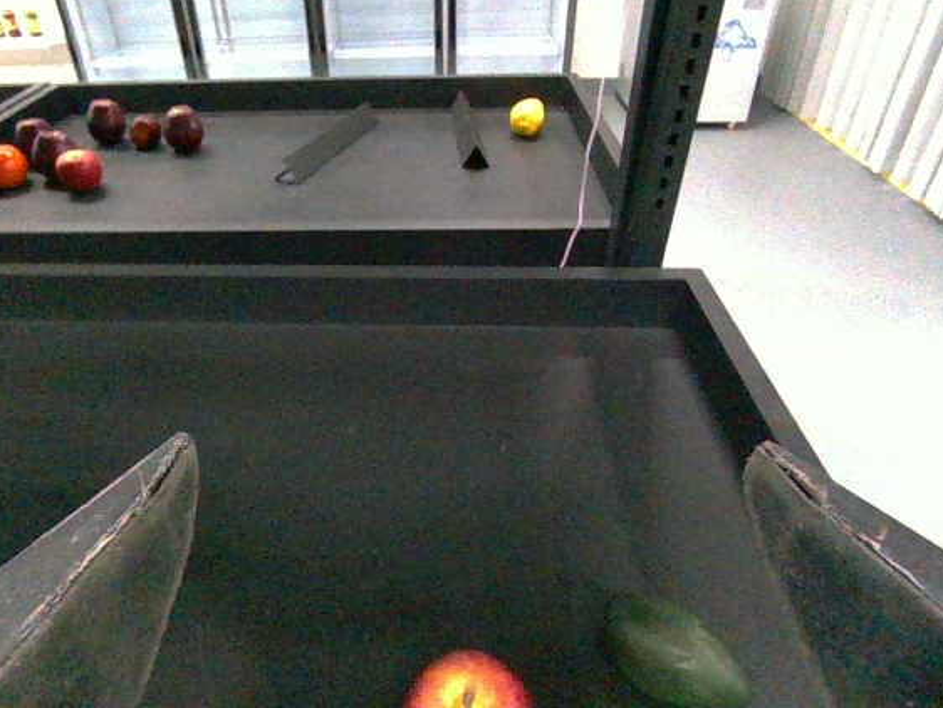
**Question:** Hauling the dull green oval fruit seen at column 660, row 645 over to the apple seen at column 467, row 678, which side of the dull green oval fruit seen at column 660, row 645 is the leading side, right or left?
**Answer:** Left

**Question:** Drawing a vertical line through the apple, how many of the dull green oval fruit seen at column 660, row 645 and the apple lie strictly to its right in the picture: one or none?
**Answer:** One

